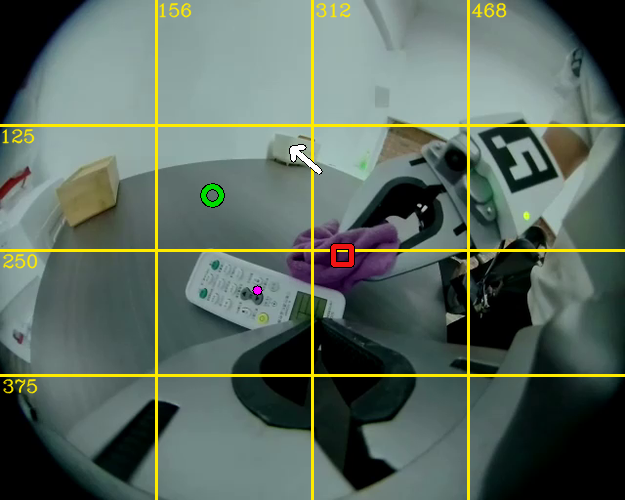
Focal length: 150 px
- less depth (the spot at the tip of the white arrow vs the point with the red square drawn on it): The point with the red square drawn on it.
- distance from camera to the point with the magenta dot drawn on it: 106 mm.
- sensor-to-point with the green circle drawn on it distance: 253 mm.
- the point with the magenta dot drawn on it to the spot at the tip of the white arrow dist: 659 mm.
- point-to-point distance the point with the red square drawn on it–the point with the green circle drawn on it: 294 mm.
